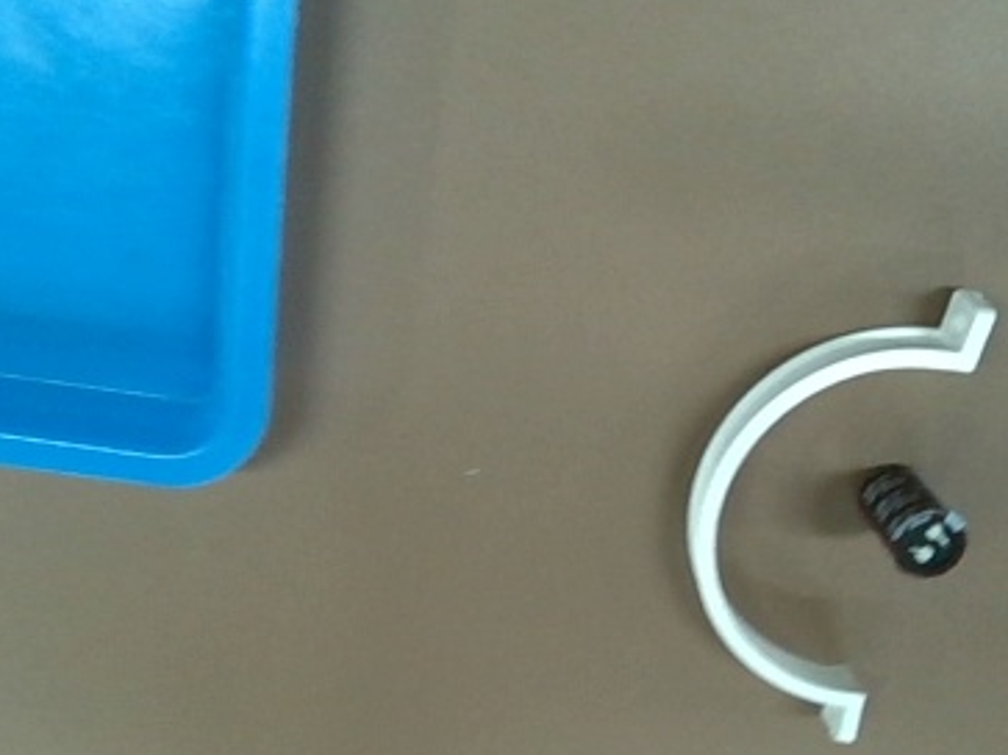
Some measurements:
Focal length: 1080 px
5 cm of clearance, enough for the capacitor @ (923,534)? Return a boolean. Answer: true
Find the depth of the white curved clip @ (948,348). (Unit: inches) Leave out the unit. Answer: 16.0
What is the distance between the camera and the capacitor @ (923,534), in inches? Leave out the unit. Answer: 16.1
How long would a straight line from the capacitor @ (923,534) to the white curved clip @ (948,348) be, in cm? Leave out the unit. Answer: 7.1
